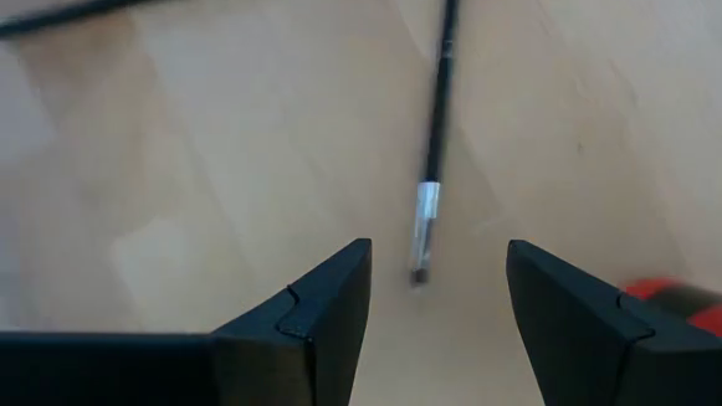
[request] Which sideways error, left or right from the camera's view, does the gripper have when the red-and-black paint bottle at pixel x=682, y=307 is the reference? Answer in JSON.
[reply] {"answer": "left"}
[request] Starting at the red-and-black paint bottle at pixel x=682, y=307 and applying the offset to the thin dark paintbrush at pixel x=434, y=145 twice, on which side of the thin dark paintbrush at pixel x=434, y=145 do you land, right or left? Answer in JSON.
[reply] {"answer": "left"}
